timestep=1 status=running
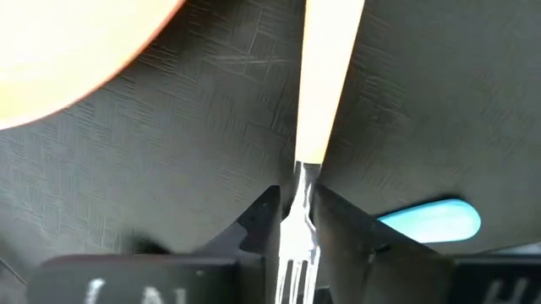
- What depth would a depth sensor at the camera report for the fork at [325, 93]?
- 9.1 cm
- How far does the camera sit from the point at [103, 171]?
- 12.5 cm
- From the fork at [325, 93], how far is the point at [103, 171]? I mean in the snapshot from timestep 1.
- 10.5 cm
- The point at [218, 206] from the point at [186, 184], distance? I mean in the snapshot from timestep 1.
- 1.7 cm
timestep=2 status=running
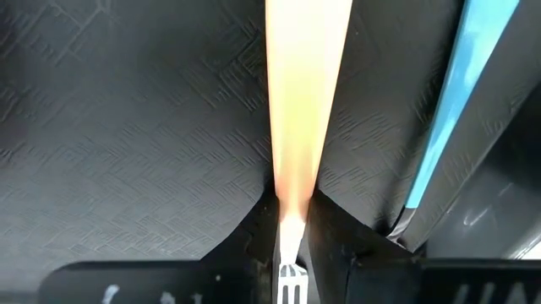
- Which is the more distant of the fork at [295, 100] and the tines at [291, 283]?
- the tines
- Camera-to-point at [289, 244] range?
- 10.8 cm
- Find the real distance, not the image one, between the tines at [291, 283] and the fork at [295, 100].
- 9.2 cm
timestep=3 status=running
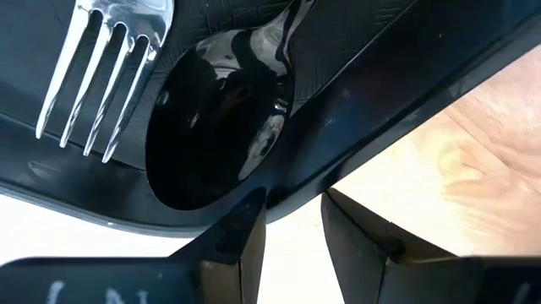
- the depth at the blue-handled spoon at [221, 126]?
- 11.1 cm
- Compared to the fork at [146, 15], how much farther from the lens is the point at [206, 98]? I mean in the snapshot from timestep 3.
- 2.4 cm
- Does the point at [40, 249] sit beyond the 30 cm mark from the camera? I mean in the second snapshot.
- nope
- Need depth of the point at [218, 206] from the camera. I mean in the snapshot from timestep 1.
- 12.4 cm
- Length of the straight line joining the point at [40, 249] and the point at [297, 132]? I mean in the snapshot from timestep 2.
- 13.0 cm
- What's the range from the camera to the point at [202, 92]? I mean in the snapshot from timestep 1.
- 10.4 cm
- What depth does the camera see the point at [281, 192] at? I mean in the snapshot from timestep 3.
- 10.4 cm
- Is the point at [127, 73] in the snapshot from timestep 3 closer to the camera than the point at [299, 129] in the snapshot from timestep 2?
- nope
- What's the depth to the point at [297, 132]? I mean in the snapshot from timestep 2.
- 7.6 cm
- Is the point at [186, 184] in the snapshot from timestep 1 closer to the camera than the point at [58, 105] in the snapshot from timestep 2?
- nope
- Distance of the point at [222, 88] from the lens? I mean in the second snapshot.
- 7.9 cm
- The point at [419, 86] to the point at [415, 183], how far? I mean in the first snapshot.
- 3.8 cm
